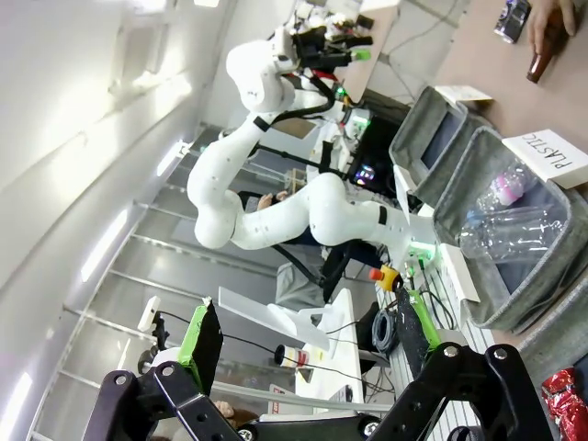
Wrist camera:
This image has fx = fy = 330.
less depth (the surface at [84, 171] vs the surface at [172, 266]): The surface at [84, 171].
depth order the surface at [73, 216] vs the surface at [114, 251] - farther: The surface at [114, 251].
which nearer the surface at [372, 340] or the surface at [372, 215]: The surface at [372, 215].
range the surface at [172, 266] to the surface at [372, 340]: 2.59 m.
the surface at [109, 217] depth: 2.95 m.
